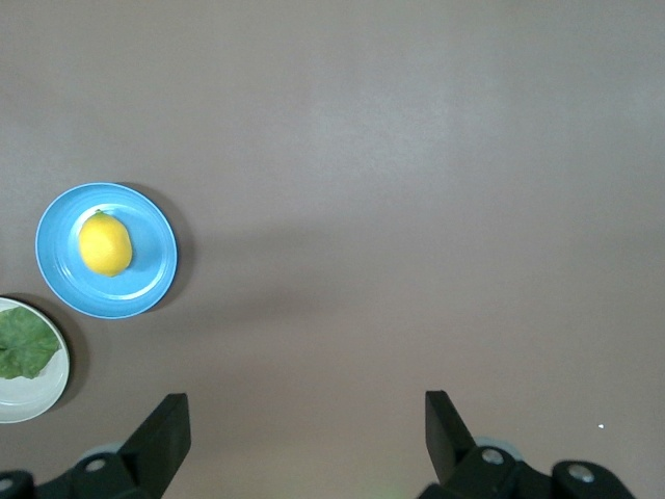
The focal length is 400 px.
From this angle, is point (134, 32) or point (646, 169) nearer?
point (134, 32)

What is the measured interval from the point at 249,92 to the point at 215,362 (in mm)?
409

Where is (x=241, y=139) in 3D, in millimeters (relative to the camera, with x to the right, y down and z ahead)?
(-133, -159, 573)

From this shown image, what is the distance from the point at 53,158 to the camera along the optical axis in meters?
0.57

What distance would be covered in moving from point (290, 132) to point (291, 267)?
197mm

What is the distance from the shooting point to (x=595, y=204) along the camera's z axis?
1.976 ft

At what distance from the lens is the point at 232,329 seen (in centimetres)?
62.0

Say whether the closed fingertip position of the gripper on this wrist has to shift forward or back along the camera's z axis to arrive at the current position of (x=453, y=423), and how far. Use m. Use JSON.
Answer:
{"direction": "back", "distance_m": 0.041}

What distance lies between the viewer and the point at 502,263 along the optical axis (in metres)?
0.61

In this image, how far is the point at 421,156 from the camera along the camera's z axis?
0.58 m

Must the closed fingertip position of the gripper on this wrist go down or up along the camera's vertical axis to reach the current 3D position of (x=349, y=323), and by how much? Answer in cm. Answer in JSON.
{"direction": "down", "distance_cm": 5.3}

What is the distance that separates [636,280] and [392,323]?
39.0 cm

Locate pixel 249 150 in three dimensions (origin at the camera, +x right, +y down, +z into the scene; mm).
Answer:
(-122, -145, 576)

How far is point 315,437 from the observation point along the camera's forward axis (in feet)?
2.15

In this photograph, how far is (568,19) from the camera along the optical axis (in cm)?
55.7

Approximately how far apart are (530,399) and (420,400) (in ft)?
0.60

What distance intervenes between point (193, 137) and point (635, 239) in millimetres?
681

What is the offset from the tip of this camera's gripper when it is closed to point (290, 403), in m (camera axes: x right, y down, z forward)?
(-0.060, 0.185, 0.480)

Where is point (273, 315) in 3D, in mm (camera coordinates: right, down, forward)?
(-94, 99, 618)

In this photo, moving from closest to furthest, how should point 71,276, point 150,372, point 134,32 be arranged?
point 134,32
point 71,276
point 150,372

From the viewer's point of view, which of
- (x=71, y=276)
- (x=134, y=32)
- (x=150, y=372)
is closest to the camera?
(x=134, y=32)

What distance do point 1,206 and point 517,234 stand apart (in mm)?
765

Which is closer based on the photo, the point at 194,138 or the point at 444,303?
the point at 194,138

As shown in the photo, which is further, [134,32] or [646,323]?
[646,323]

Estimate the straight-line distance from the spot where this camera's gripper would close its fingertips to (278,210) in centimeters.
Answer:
45.0

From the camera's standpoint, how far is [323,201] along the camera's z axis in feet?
1.94

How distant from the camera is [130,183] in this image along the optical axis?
0.58 metres
